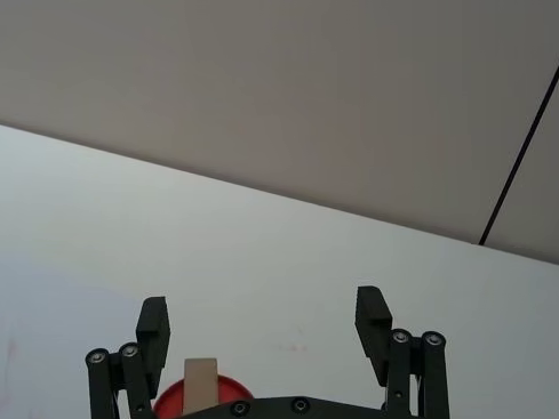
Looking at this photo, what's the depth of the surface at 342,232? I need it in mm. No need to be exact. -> About 434 millimetres
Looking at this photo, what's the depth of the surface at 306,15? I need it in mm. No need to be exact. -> About 402 millimetres
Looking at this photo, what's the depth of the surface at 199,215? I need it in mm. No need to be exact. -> About 429 millimetres
